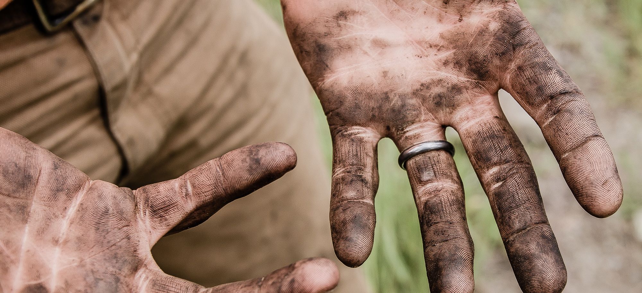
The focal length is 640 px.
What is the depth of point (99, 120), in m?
0.271
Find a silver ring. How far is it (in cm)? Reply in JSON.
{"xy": [424, 149], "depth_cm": 24.8}
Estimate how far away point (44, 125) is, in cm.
25.1
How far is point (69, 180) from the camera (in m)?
0.220
